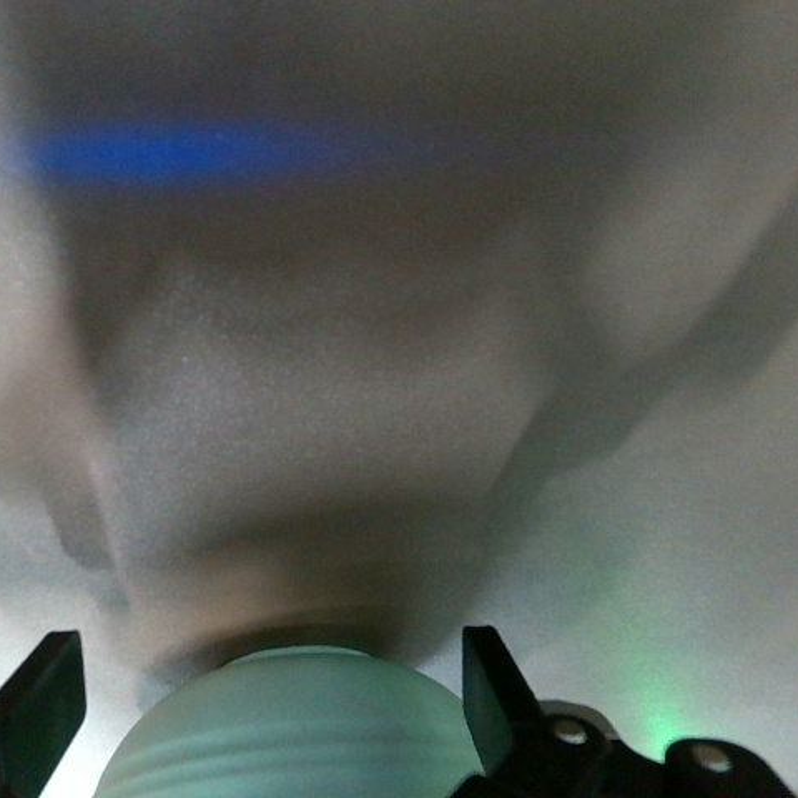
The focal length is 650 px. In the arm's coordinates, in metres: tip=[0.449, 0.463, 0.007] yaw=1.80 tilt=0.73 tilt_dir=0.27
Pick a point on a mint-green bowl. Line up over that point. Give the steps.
Mint-green bowl: at (305, 722)
Spot straight below the gripper: (276, 635)
Gap right in the picture ≈ 0.006 m
Gap up in the picture ≈ 0.014 m (measured in the arm's xy plane; from this camera angle, the point appears below the landing spot)
Picture right, in the arm's axes = (cos(yaw), sin(yaw)) = (cos(1.80), sin(1.80)) = (-0.227, 0.974)
Picture up, in the arm's axes = (-sin(yaw), cos(yaw)) = (-0.974, -0.227)
Move = gap right * picture right + gap up * picture up = 0.006 * (-0.227, 0.974) + 0.014 * (-0.974, -0.227) = (-0.015, 0.003) m
Goal = tip + move = (0.449, 0.463) + (-0.015, 0.003) = (0.434, 0.466) m
Length of the move = sqrt((-0.015)^2 + 0.003^2) = 0.015 m
Lined up before the move (within 0.02 m)? 0.015 < 0.02, so yes
